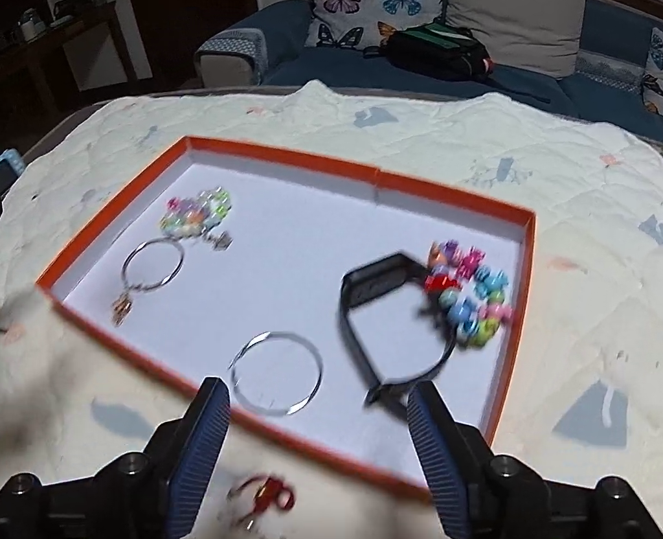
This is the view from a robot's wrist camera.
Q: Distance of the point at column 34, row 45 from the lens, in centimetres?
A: Looks like 144.6 centimetres.
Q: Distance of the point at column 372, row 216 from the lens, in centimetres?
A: Looks like 28.5 centimetres.
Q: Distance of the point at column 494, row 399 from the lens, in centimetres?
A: Looks like 17.8 centimetres.
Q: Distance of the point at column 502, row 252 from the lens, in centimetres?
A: Looks like 25.2 centimetres.
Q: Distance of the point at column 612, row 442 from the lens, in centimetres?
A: Looks like 15.4 centimetres.
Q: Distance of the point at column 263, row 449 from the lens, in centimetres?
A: Looks like 18.2 centimetres.
